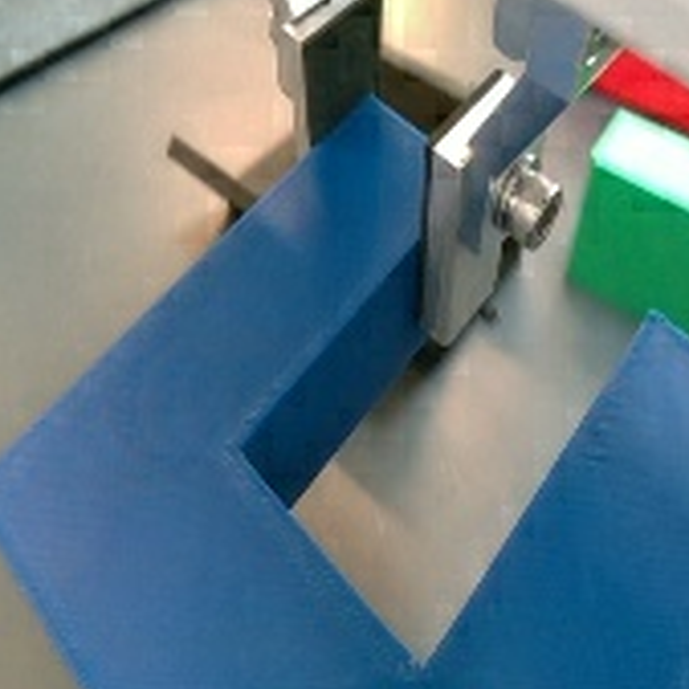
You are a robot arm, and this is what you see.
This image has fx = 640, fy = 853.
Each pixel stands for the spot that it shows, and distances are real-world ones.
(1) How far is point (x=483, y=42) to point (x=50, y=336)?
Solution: about 27 centimeters
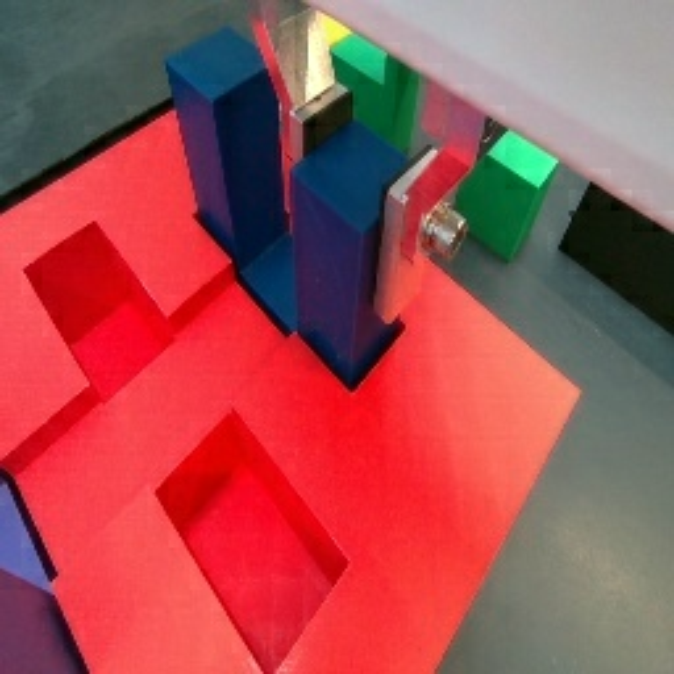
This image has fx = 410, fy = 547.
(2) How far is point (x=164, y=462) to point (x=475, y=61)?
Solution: about 14 centimeters
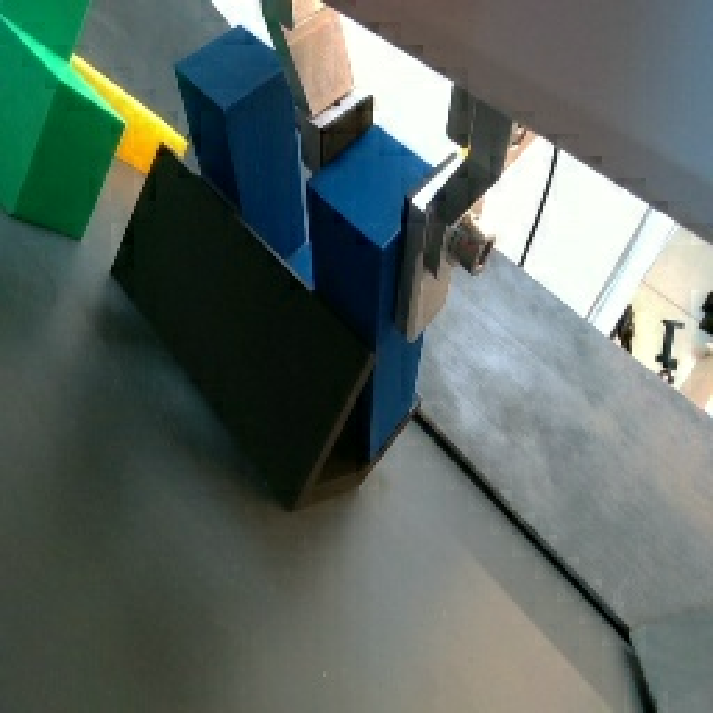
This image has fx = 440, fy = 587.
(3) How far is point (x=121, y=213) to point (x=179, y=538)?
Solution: about 21 centimeters
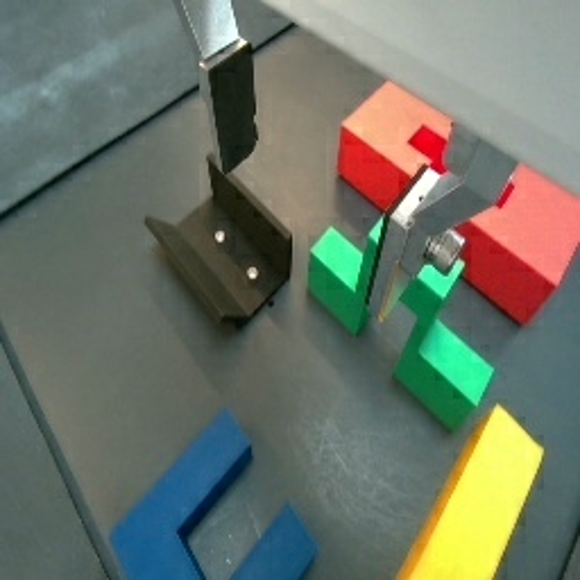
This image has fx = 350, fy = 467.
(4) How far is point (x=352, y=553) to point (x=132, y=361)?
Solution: about 22 centimeters
